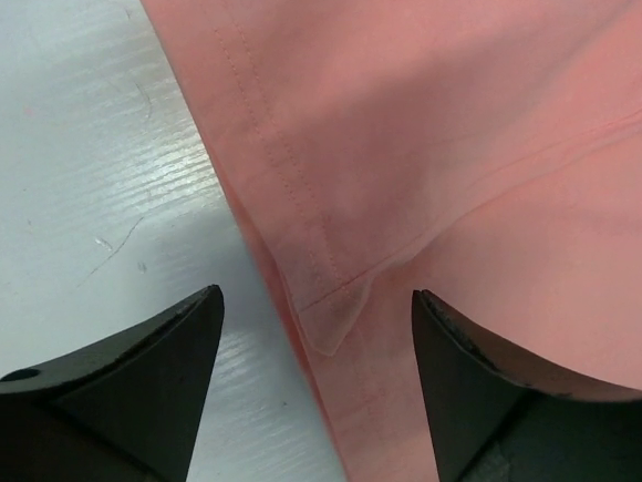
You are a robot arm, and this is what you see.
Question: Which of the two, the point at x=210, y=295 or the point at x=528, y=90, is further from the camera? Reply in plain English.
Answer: My answer is the point at x=528, y=90.

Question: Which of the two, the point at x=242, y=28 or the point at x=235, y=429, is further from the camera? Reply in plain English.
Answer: My answer is the point at x=235, y=429.

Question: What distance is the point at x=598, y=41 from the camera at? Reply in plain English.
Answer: 0.164 meters or so.

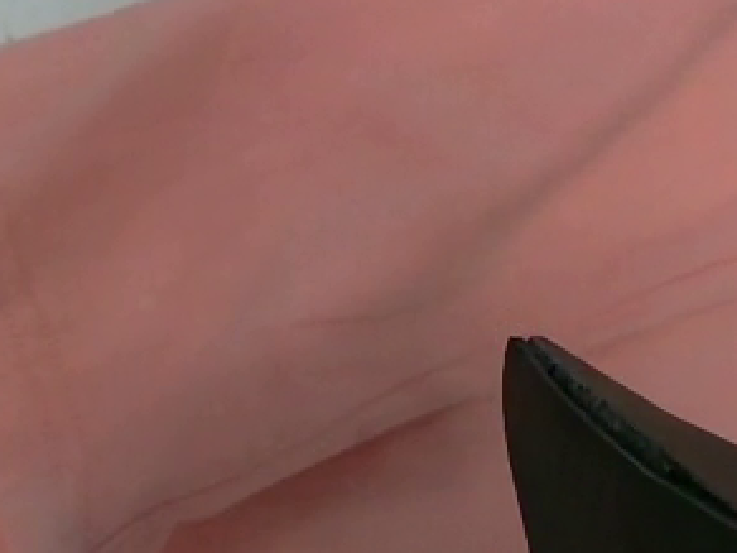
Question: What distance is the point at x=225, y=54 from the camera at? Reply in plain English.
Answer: 0.244 meters or so.

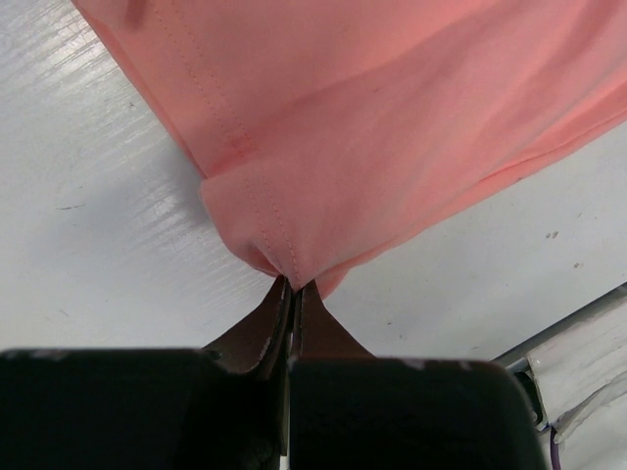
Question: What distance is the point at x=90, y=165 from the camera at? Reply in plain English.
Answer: 0.155 meters or so.

